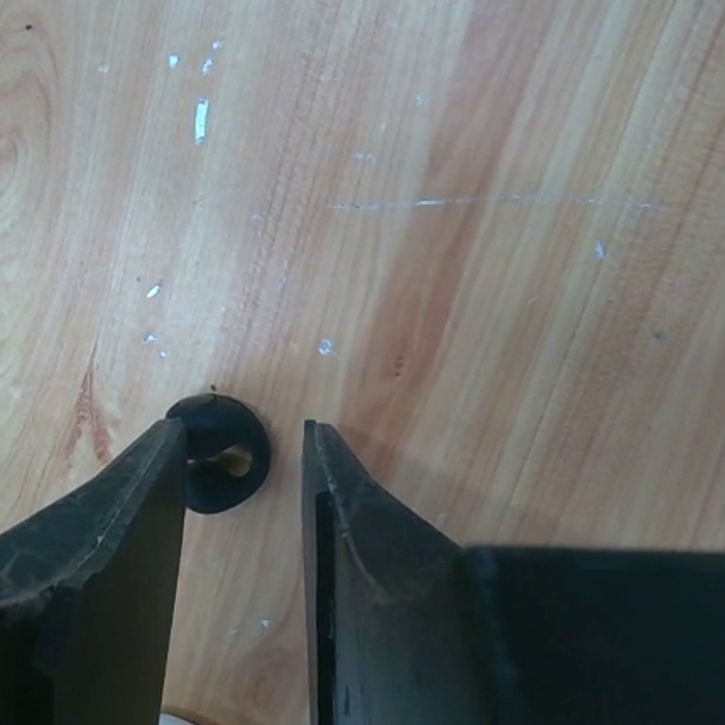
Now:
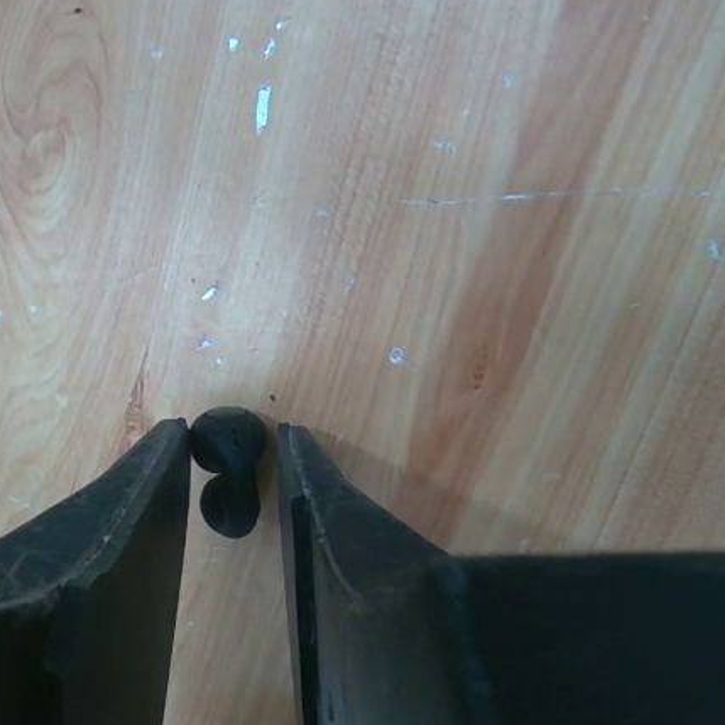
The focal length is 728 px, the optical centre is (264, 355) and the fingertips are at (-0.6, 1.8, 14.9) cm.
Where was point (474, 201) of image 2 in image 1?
[391, 207]
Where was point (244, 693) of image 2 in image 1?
[191, 666]
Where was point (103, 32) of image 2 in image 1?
[53, 48]
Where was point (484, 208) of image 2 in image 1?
[400, 213]
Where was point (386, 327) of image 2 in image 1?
[315, 321]
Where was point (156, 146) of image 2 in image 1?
[103, 154]
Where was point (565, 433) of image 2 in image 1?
[475, 416]
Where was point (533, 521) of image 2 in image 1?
[449, 496]
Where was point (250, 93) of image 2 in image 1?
[190, 107]
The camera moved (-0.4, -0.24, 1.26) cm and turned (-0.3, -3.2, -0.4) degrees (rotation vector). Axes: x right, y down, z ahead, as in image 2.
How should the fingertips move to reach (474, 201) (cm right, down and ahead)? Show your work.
Match in image 1: (391, 207)
Lens distortion: small
With the camera's turn undone = (391, 207) rotated by (0.3, 3.2, 0.4) degrees = (435, 202)
Disparity in x = 435 - 474 = -39 px
Pixels from centre = 435 - 264 = 171 px
Depth = (focal length * move right - pixels from centre * move ahead) / disparity = (728 * (-0.4) - 171 * 1.26) / (-39) = (-291.2 - 215.46) / (-39) = -506.66 / (-39) = 13.0 cm
Right of the camera = (x - centre x) * depth / focal length = (474 - 264) * 13.0 / 728 = 3.8 cm
Down from the camera = (y - centre y) * depth / focal length = (201 - 355) * 13.0 / 728 = -2.8 cm
Offset = (right, down, depth) - fingertips = (3.8, -2.8, 13.0) - (-0.6, 1.8, 14.9) = (4.4, -4.6, -1.9) cm
Is that point where the fingertips would close? no
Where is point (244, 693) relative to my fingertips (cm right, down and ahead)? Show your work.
Match in image 1: (191, 666)
Lens distortion: small
With the camera's turn undone = (191, 666) rotated by (0.3, 3.2, 0.4) degrees = (230, 660)
Disparity in y = 660 - 693 = -33 px
Pixels from centre = 660 - 355 = 305 px
Depth = (focal length * move down - pixels from centre * move ahead) / disparity = (728 * (-0.24) - 305 * 1.26) / (-33) = (-174.72 - 384.3) / (-33) = -559.02 / (-33) = 16.9 cm
Right of the camera = (x - centre x) * depth / focal length = (244 - 264) * 16.9 / 728 = -0.5 cm
Down from the camera = (y - centre y) * depth / focal length = (693 - 355) * 16.9 / 728 = 7.8 cm
Offset = (right, down, depth) - fingertips = (-0.5, 7.8, 16.9) - (-0.6, 1.8, 14.9) = (0.1, 6.0, 2.0) cm
Is that point where the fingertips would close? no
